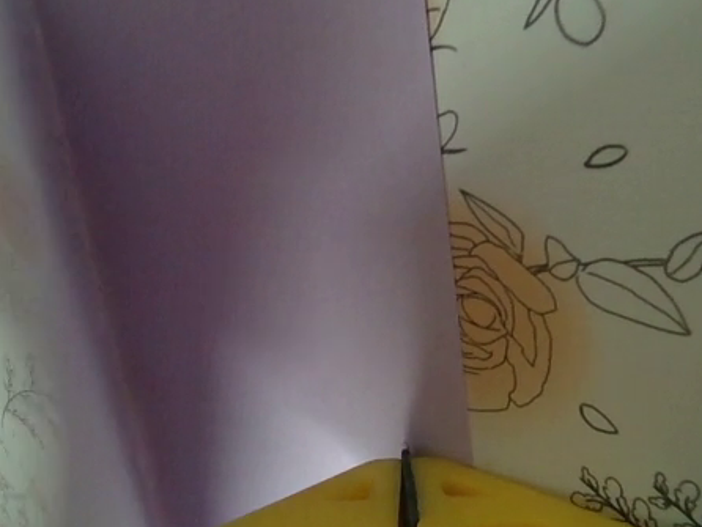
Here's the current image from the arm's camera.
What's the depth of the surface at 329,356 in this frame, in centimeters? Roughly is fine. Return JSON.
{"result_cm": 10}
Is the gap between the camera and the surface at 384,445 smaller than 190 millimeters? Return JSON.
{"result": true}
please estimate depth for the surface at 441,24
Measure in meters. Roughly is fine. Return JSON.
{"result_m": 0.07}
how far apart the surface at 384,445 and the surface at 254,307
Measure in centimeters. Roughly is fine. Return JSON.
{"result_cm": 3}
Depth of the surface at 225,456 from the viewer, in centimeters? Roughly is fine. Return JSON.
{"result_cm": 13}
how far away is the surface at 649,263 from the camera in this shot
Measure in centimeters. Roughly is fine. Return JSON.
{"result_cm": 6}
